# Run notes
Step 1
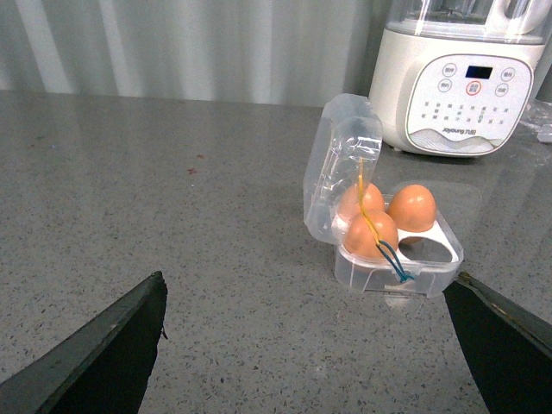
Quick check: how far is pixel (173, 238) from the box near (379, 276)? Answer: About 186 millimeters.
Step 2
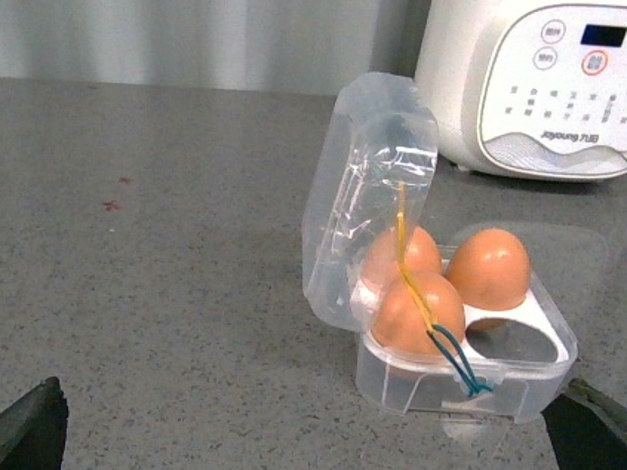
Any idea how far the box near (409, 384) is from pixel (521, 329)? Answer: About 68 millimeters.
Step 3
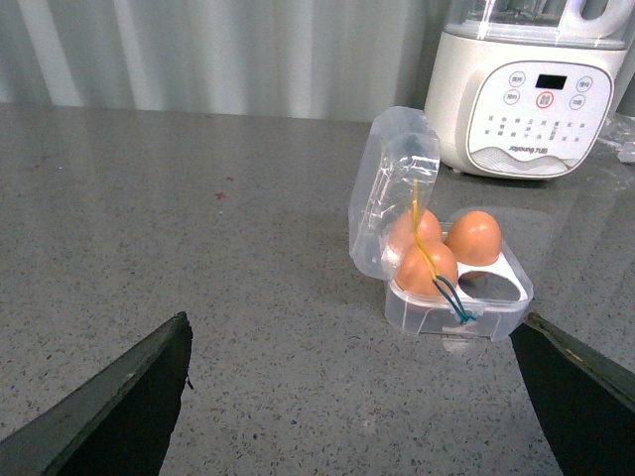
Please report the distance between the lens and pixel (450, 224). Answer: About 332 millimeters.
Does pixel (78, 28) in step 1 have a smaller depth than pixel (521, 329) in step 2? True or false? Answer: False.
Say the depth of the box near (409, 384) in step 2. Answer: About 264 millimeters.
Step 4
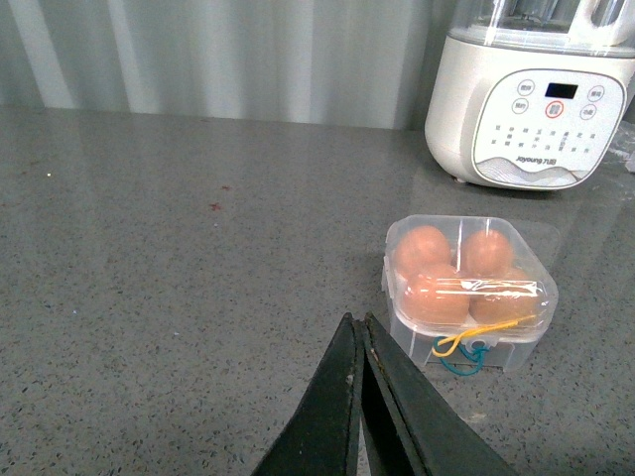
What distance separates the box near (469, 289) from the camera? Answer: About 232 millimeters.
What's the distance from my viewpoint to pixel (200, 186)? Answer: About 466 millimeters.
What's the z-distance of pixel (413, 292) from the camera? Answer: About 237 millimeters.
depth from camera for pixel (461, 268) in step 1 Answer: About 310 millimeters.
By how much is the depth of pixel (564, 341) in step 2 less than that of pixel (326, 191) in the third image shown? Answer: 191 millimeters.
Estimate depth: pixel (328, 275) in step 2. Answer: About 241 millimeters.
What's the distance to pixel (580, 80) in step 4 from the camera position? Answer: About 403 millimeters.
